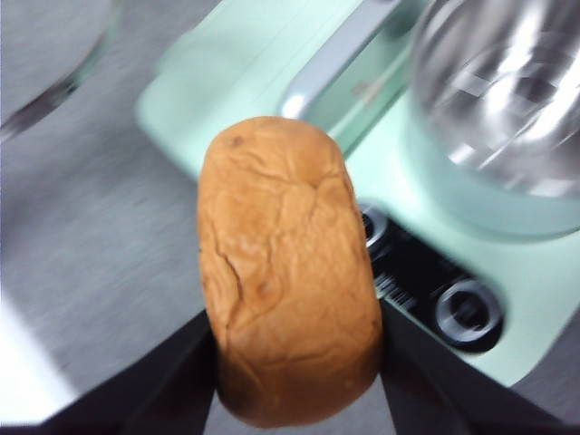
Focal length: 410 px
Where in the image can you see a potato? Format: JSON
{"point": [285, 266]}
